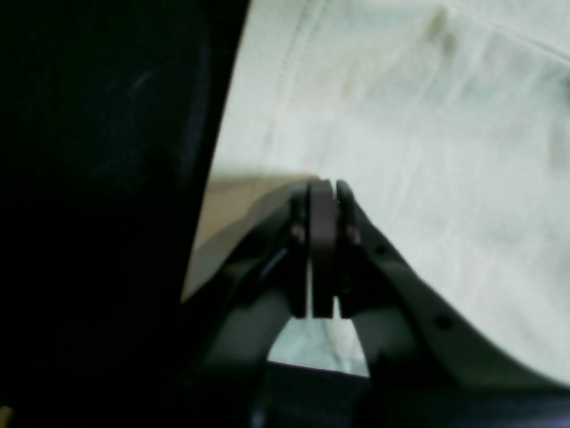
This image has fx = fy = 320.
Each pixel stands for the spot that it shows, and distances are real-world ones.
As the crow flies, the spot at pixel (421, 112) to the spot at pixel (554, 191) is 0.07 metres.
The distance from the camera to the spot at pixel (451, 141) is 0.12 metres.
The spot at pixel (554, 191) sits 0.12 metres from the camera.
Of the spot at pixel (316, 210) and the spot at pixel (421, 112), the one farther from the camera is the spot at pixel (421, 112).
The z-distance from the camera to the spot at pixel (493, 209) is 0.12 metres.
